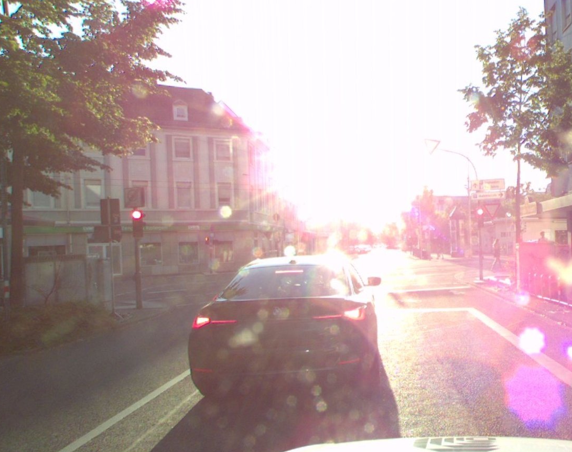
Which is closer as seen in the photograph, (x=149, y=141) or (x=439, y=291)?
(x=149, y=141)

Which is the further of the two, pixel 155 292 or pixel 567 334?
pixel 155 292

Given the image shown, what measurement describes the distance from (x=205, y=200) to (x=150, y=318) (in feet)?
96.4

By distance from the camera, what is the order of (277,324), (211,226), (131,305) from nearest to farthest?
(277,324), (131,305), (211,226)

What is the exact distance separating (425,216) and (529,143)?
44328mm

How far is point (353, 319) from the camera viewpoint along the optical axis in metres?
4.88

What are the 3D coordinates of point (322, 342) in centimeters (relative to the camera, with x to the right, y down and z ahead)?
(37, 106, 476)

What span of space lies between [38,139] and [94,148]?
0.95 m

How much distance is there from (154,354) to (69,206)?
35095 mm

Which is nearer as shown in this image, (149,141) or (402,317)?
(402,317)

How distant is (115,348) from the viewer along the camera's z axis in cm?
1005

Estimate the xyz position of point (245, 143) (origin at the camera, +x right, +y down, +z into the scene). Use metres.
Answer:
(-2.59, -6.56, 44.81)

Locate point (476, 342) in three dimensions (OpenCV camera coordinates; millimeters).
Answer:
(2945, 1800, 7433)

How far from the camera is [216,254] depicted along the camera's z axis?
43800 mm

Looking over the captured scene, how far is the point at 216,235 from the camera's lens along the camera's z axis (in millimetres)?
43558

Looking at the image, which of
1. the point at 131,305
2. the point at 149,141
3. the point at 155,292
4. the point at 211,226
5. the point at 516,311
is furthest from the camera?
the point at 211,226

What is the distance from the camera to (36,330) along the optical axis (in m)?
11.1

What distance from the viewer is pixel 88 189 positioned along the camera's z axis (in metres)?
42.5

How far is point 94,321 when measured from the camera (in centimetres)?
1273

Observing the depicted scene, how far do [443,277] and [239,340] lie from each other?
20.2 meters

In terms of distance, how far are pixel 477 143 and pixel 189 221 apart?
31.0m

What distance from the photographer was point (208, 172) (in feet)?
144

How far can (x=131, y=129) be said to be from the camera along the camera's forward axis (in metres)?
12.1
